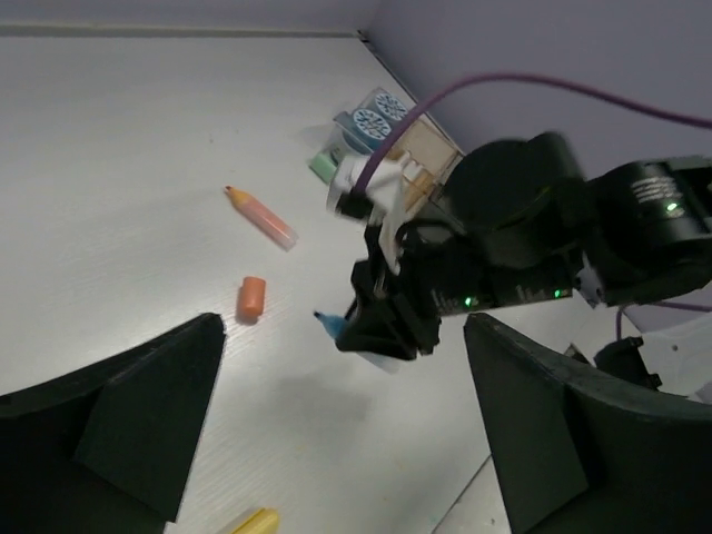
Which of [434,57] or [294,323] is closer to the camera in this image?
[294,323]

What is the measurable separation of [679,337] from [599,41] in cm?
47.9

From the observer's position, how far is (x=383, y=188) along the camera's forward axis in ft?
0.910

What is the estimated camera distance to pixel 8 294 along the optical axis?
0.349m

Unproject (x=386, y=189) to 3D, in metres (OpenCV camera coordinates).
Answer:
(0.018, -0.053, 0.278)

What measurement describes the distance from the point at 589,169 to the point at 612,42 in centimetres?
19.2

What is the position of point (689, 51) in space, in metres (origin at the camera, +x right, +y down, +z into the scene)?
(0.460, -0.309, 0.602)

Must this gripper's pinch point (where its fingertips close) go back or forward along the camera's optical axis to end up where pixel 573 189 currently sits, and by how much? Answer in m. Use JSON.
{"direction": "forward", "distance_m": 0.070}

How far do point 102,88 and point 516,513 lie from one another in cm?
58.9

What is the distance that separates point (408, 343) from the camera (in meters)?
0.342

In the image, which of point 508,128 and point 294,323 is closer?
point 294,323

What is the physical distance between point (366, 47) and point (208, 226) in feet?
1.939

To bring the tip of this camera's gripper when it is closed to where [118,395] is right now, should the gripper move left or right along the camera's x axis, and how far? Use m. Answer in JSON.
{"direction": "left", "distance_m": 0.044}

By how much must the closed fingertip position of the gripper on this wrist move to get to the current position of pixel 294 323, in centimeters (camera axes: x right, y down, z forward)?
(-6.3, 3.6, 31.2)

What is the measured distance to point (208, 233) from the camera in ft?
1.539

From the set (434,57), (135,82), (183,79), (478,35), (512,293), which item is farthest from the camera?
(434,57)

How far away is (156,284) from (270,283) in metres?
0.115

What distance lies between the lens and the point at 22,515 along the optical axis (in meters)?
0.068

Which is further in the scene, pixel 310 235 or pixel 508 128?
pixel 508 128

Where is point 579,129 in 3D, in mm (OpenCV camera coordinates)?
(369, -242, 725)

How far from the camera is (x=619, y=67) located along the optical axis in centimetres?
65.9

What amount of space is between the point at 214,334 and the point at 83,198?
366 millimetres

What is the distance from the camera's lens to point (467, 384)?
0.532 metres

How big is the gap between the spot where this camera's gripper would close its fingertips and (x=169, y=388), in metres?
0.059

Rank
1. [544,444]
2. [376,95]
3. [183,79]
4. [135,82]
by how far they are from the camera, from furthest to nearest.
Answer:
[376,95] > [183,79] > [135,82] > [544,444]

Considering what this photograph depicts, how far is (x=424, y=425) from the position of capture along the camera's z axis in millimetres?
472

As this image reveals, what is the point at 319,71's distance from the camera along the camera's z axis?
2.425 ft
